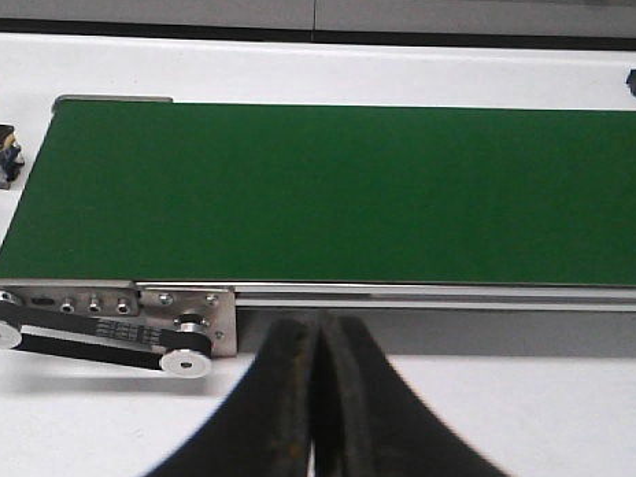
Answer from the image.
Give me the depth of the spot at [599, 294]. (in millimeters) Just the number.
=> 363
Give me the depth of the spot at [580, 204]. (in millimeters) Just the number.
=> 401
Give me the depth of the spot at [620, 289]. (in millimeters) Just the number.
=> 363
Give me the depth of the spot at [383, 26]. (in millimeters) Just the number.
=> 613
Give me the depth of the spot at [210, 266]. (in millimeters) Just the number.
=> 361
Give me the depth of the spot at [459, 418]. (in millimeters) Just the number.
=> 387
